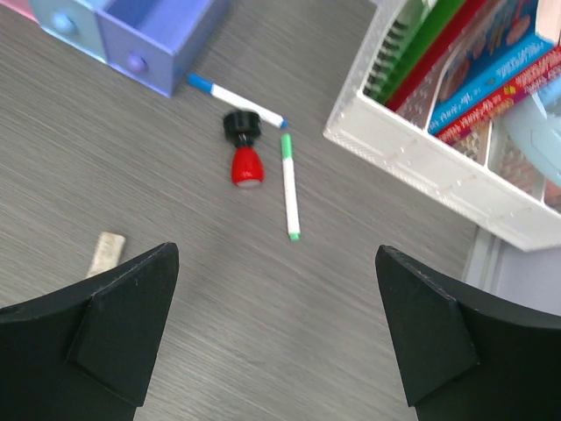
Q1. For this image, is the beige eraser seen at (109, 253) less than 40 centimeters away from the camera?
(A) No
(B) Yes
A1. B

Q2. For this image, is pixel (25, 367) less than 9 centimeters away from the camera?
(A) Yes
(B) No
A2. A

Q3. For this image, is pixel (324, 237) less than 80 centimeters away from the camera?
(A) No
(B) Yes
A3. B

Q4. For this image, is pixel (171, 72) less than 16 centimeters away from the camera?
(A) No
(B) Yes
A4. A

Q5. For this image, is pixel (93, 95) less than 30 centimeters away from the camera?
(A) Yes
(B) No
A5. B

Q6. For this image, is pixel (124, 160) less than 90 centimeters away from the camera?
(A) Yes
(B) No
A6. A

